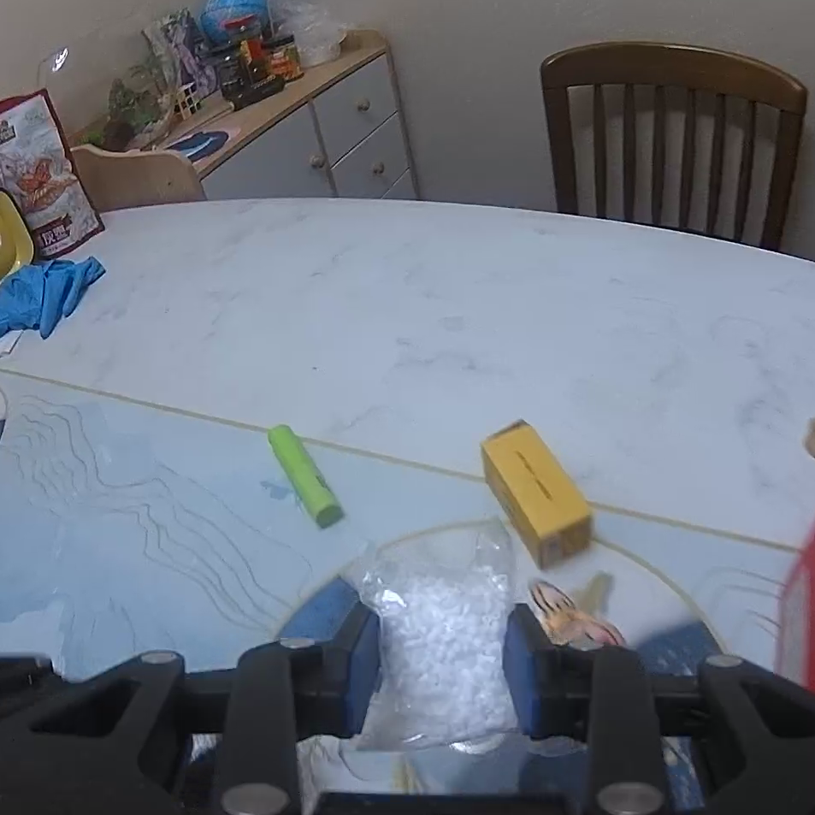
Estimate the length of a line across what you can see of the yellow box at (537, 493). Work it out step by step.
Real size ≈ 7.7 cm
Edge pixels: (500, 431), (574, 553)
Size in pixels = sqrt((574 - 500)^2 + (553 - 431)^2) = 143 px
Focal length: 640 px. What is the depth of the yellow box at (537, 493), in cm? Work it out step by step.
Depth = focal length * real size / size in pixels = 640 * 7.7 / 143 = 34.5 cm
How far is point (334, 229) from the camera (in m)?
0.588
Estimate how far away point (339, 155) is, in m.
0.999
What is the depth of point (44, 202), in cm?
64.7
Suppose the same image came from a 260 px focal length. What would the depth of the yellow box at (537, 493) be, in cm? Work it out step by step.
Depth = focal length * real size / size in pixels = 260 * 7.7 / 143 = 14.0 cm
